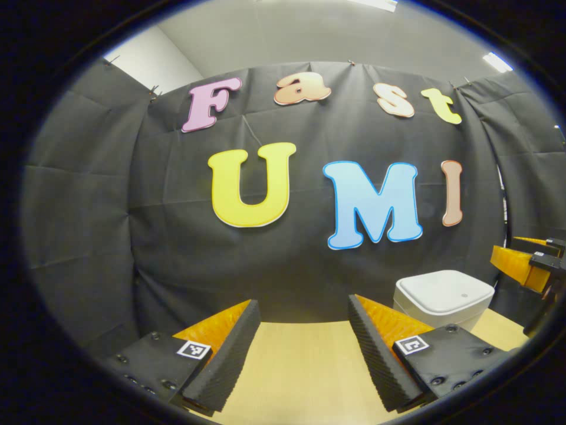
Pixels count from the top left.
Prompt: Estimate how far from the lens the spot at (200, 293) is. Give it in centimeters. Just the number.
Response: 70.5

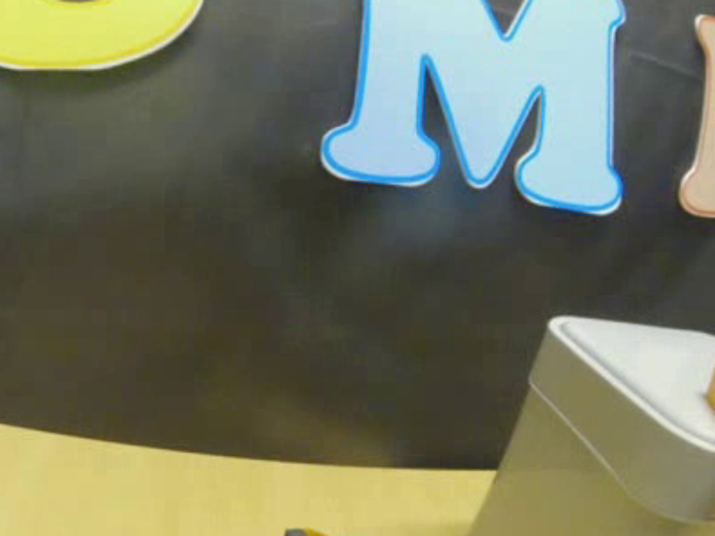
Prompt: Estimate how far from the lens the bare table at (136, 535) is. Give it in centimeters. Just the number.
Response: 50.4

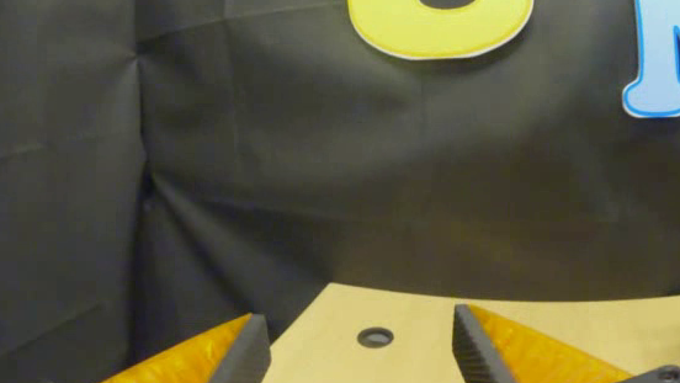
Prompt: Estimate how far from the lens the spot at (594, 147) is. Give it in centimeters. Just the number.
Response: 51.9

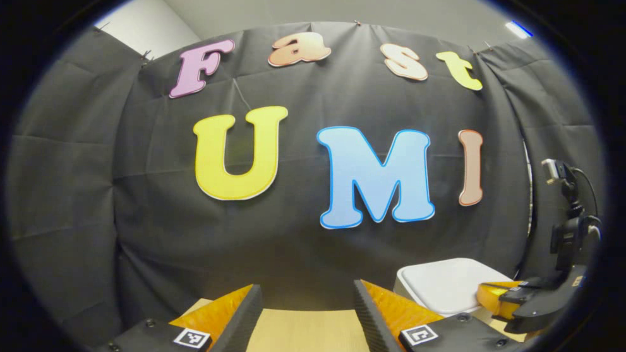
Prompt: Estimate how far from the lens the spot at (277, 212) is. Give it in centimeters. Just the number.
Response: 62.0

